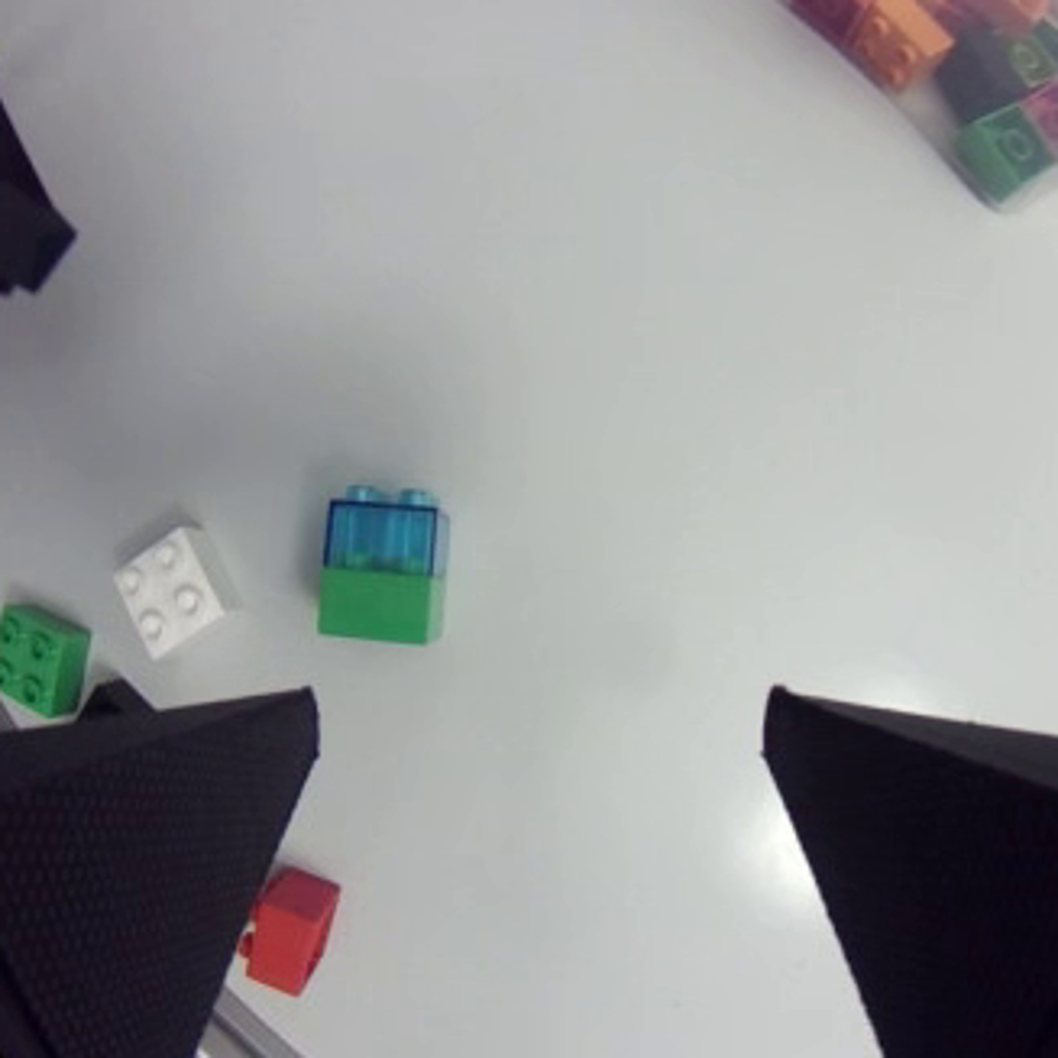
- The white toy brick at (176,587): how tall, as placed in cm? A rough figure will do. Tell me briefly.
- It stands 2 centimetres high.
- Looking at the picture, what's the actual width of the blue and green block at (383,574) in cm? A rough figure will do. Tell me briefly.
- 3 centimetres
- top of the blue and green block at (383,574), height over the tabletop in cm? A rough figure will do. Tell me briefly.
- It reaches 3 centimetres.
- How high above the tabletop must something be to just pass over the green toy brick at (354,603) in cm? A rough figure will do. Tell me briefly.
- It reaches 3 centimetres.
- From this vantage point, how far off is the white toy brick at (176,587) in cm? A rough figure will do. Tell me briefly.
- The white toy brick at (176,587) sits about 21 centimetres away.
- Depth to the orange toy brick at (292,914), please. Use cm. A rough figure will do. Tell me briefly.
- The camera is 19 centimetres from the orange toy brick at (292,914).
